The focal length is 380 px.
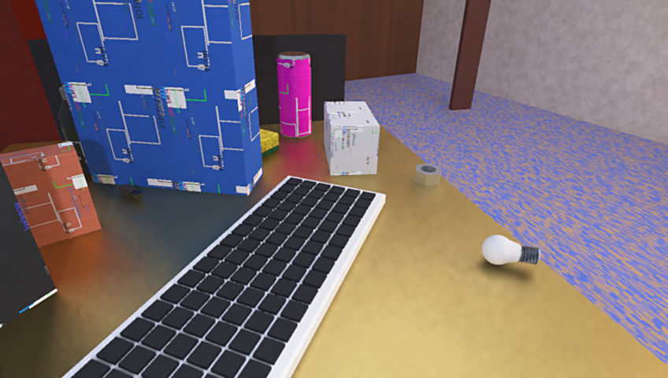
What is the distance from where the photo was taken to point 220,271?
0.324 metres

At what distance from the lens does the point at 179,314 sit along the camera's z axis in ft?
0.922

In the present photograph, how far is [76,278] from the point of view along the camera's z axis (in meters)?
0.338

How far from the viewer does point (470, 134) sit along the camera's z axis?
2516mm

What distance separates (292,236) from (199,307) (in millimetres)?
110

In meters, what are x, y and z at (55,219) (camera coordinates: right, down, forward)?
(-0.273, 0.030, 0.374)

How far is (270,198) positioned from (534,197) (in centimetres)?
167.5

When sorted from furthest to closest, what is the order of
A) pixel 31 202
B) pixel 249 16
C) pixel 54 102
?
pixel 54 102 → pixel 249 16 → pixel 31 202

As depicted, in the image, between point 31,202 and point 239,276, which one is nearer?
point 239,276

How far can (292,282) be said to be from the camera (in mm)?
313

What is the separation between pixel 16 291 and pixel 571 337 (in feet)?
1.395

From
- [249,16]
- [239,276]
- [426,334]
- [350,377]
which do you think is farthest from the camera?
[249,16]

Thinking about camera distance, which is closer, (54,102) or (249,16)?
(249,16)

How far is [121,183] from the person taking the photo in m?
0.491

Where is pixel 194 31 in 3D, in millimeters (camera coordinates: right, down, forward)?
(-142, -160, 387)

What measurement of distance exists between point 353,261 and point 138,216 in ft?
0.816

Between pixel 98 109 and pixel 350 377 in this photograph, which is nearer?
pixel 350 377

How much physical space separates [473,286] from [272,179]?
0.289 metres

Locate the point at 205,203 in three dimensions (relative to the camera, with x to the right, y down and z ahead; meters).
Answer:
(-0.153, 0.017, 0.455)

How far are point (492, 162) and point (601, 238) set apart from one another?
2.390 feet

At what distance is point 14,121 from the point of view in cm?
135.9

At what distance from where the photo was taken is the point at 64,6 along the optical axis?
1.295 feet

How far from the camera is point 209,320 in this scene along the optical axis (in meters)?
0.277
